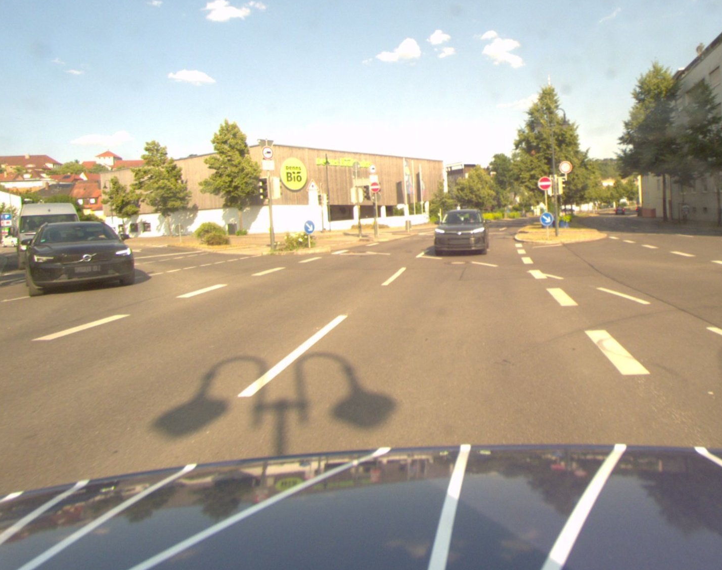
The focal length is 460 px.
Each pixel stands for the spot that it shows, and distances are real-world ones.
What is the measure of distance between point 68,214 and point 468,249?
55.6 feet

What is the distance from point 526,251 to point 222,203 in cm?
3802

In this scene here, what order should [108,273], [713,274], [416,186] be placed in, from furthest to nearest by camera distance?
[416,186] → [108,273] → [713,274]

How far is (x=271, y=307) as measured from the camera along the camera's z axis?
9.29 metres

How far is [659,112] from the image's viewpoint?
3668cm

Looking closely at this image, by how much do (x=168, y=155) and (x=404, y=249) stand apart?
37.2 meters

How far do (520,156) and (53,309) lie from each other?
32.5 m

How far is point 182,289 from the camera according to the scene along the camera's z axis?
1243 centimetres

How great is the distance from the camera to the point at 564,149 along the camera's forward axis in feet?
107

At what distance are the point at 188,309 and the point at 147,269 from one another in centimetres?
995

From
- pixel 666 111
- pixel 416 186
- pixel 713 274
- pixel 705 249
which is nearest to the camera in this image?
pixel 713 274

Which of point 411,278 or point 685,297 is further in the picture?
point 411,278

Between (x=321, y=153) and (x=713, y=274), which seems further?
(x=321, y=153)

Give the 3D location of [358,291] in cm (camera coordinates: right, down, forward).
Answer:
(3, 12, 1048)

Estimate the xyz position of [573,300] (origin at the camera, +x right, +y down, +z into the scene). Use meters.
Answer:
(3.73, 0.33, 7.55)

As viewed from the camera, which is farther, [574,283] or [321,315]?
[574,283]

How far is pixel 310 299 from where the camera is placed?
32.1 feet

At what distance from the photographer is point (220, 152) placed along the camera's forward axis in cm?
4107

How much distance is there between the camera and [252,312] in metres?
8.98

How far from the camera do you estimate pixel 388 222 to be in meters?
55.4

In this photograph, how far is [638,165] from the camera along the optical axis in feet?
124

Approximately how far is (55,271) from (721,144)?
34287 mm

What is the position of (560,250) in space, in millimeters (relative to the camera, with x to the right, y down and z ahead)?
(7500, -1193, 16048)
